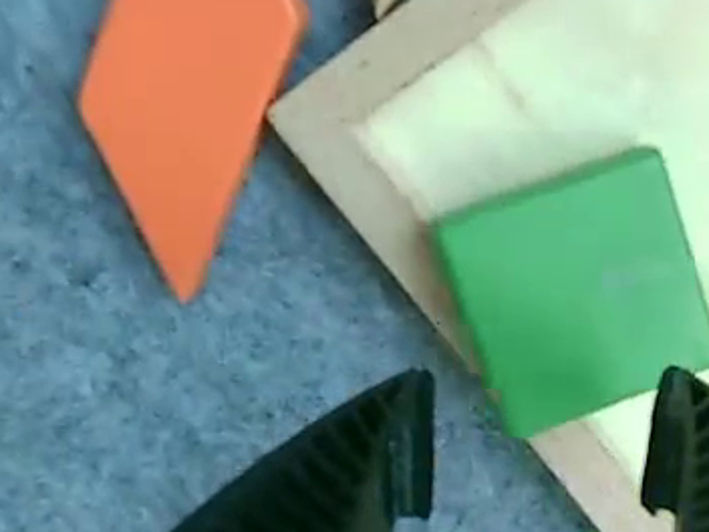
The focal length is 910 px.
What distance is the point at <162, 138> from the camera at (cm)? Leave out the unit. 13.7
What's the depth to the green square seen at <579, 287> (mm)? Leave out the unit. 128
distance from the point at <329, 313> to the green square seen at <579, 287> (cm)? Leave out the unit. 4.3
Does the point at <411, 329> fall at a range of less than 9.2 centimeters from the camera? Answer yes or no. No
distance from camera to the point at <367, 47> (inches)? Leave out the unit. 5.0
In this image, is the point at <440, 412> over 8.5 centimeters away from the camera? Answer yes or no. Yes
